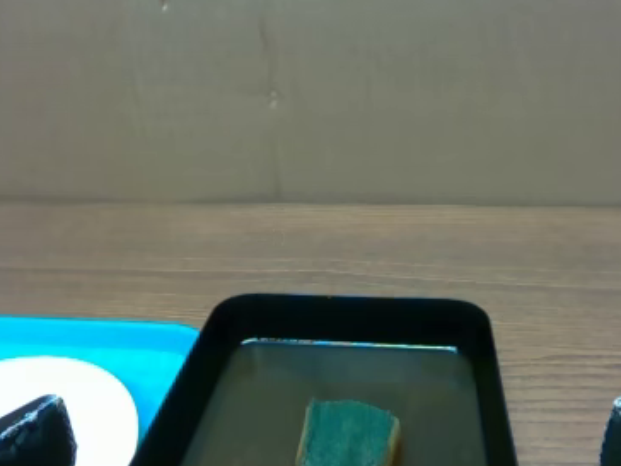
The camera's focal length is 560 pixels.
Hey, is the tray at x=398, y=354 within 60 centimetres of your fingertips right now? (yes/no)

yes

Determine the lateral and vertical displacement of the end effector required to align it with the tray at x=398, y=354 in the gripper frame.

right 1.7 inches, down 6.9 inches

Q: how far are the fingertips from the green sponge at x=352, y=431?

roughly 8.5 inches

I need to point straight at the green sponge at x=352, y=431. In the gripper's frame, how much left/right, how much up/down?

right 0.3 inches, down 6.0 inches

